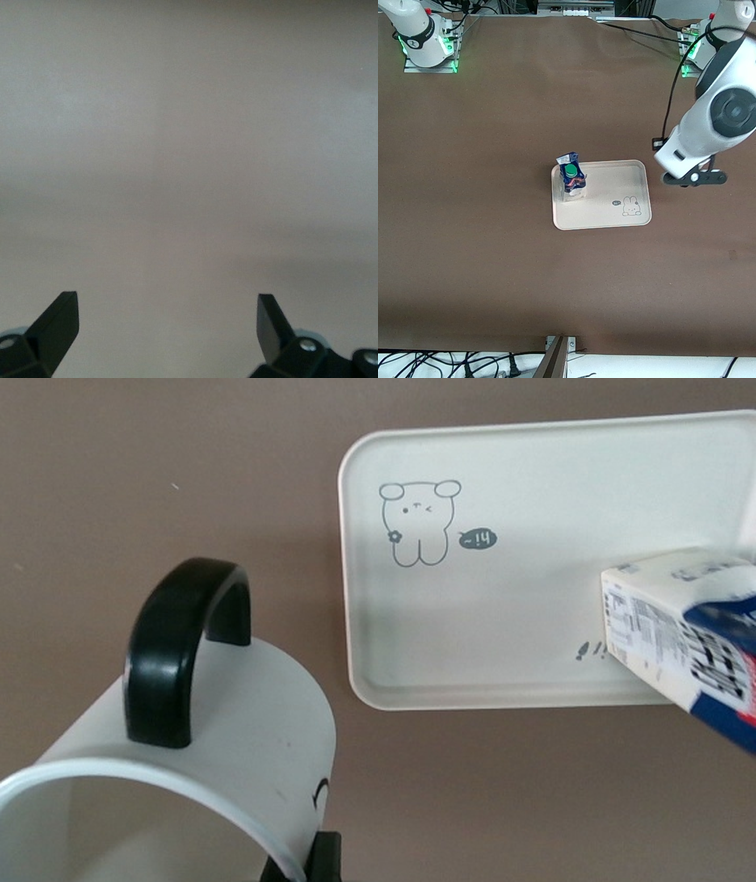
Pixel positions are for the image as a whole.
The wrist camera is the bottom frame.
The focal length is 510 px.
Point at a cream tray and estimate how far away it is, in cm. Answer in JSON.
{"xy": [494, 629], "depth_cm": 41.5}
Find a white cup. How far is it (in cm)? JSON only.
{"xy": [198, 742], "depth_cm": 13.4}
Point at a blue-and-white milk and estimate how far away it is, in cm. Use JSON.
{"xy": [690, 643], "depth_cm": 30.0}
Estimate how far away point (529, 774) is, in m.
0.472
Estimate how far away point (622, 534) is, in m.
0.379
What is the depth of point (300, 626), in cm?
42.5
